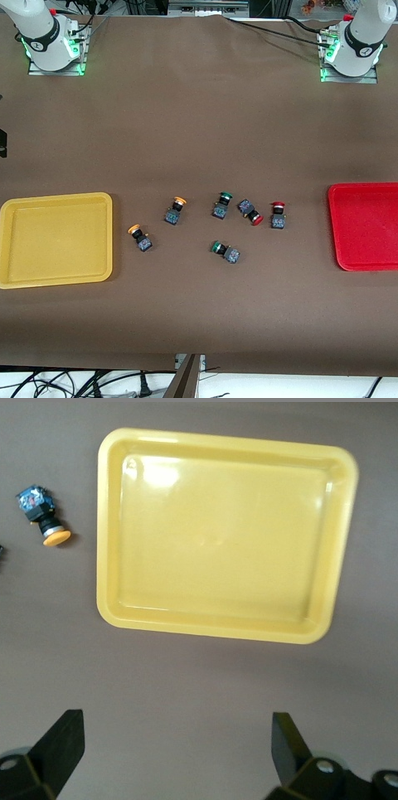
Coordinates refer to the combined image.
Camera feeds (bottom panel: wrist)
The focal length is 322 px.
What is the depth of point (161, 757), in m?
0.545
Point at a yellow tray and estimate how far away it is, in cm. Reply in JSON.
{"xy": [225, 630], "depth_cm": 46.9}
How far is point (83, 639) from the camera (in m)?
0.500
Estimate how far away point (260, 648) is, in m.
0.495
